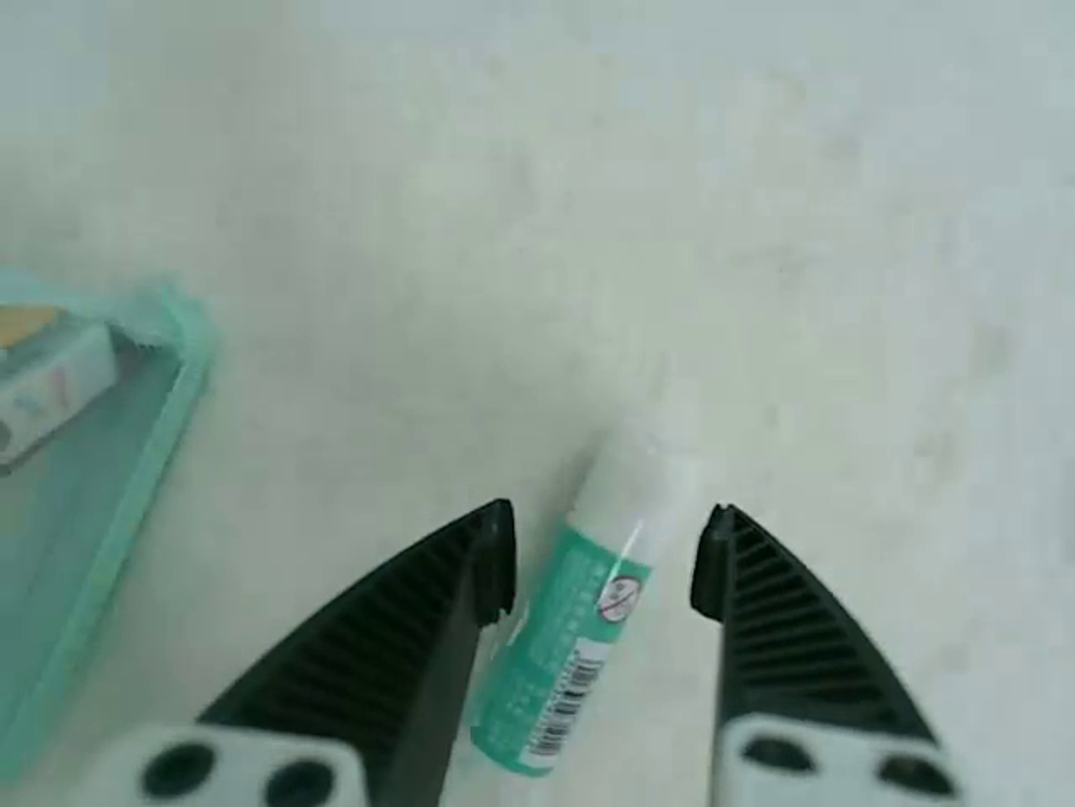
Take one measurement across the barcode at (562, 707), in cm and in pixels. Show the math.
Actual size ≈ 3.0 cm
Endpoints: (534, 766), (595, 642)
Apparent size = √((595 − 534)² + (766 − 642)²) = 138 px
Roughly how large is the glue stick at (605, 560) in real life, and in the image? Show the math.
Actual size ≈ 7.8 cm
Endpoints: (497, 764), (669, 442)
Apparent size = √((669 − 497)² + (764 − 442)²) = 365 px
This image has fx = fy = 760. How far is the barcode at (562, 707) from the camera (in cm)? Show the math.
Depth = focal length × actual size / apparent size = 760 × 3.0 / 138 = 16.5 cm
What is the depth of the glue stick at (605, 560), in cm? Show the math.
Depth = focal length × actual size / apparent size = 760 × 7.8 / 365 = 16.2 cm
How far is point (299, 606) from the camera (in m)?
0.177
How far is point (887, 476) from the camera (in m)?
0.161
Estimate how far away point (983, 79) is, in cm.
15.6
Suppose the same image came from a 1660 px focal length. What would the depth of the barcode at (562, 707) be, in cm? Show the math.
Depth = focal length × actual size / apparent size = 1660 × 3.0 / 138 = 36.1 cm
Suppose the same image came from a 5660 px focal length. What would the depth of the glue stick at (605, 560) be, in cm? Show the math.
Depth = focal length × actual size / apparent size = 5660 × 7.8 / 365 = 121.0 cm
